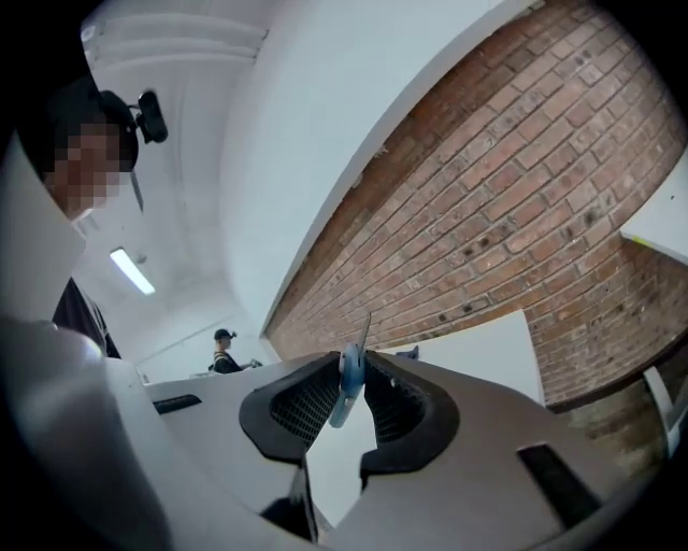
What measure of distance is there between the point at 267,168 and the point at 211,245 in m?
2.470

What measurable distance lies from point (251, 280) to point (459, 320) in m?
1.845

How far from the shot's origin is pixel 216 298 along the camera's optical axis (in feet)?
9.217

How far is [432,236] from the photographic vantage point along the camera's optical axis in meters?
0.498

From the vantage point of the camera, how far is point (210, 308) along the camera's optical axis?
8.789 feet

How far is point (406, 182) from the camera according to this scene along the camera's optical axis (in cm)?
48.6

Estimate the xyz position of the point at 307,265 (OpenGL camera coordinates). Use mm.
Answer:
(-277, 54, -1023)

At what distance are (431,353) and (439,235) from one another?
382mm

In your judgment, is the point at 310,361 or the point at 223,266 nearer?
the point at 310,361

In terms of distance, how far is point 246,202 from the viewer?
106.5cm

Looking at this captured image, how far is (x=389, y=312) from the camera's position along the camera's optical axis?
0.727 m

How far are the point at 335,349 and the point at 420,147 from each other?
1.297 meters

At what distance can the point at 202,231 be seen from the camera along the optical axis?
1934 mm

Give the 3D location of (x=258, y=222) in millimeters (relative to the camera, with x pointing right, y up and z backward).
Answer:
(-646, 359, -1017)

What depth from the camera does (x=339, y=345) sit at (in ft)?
3.736

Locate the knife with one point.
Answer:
(345, 407)

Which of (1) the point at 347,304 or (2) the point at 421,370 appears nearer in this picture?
(2) the point at 421,370

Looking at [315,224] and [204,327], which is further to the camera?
[204,327]
